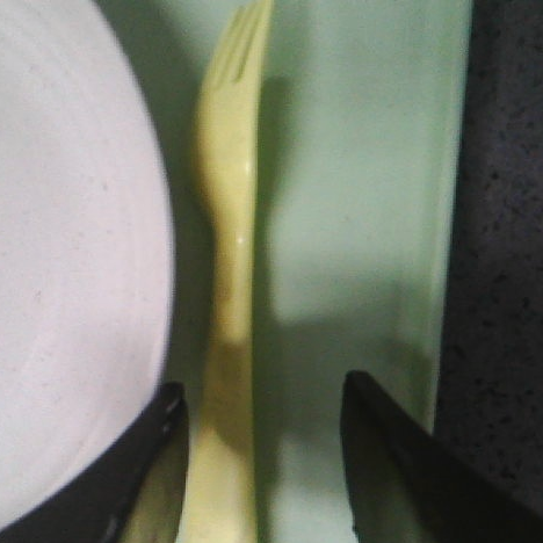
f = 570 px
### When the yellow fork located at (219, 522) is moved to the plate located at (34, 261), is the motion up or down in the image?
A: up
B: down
A

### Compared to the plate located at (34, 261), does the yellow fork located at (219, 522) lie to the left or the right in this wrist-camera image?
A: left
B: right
B

